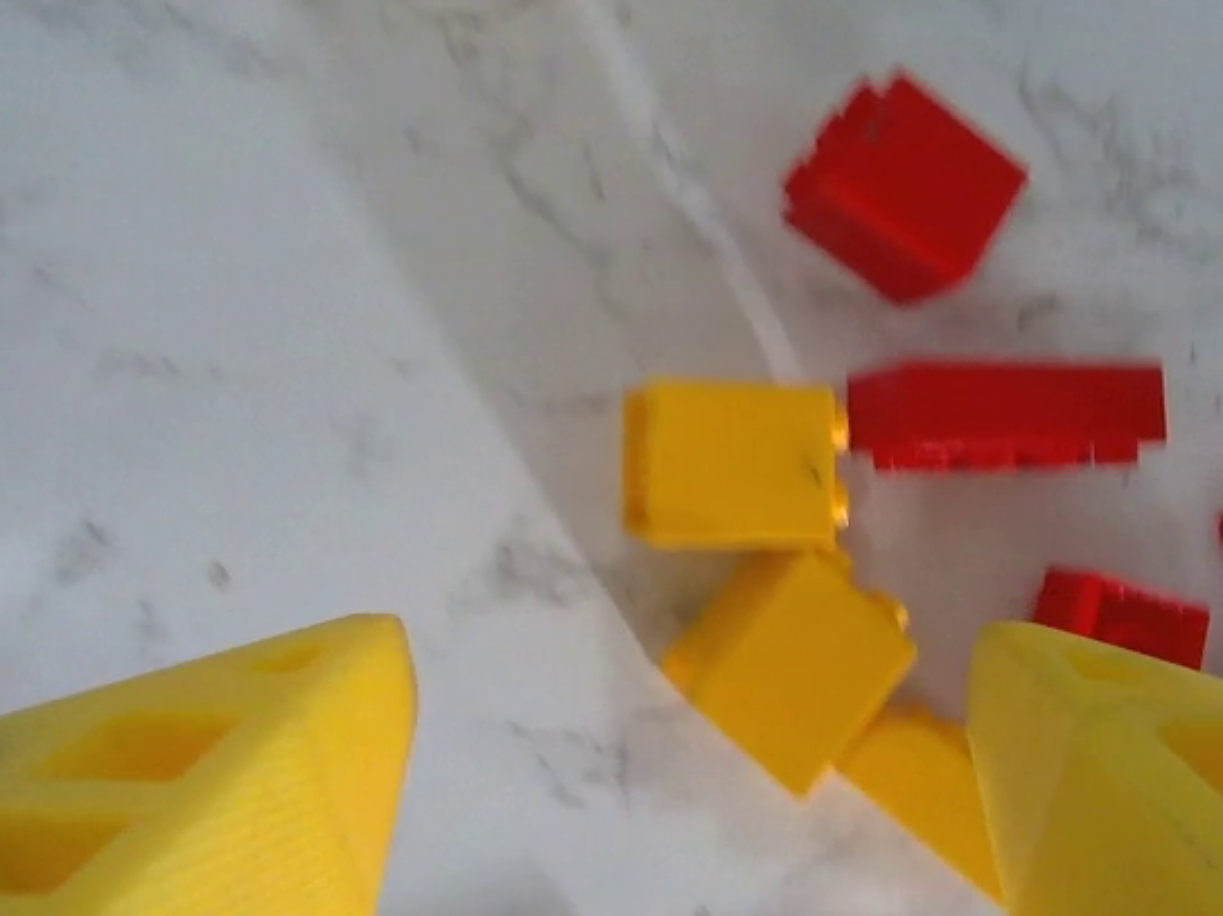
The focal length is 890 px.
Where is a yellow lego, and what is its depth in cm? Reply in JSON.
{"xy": [727, 465], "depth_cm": 17.4}
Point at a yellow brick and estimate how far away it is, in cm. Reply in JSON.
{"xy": [908, 759], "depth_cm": 17.6}
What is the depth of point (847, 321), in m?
0.216
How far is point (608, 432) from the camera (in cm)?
20.1
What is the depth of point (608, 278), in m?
0.204
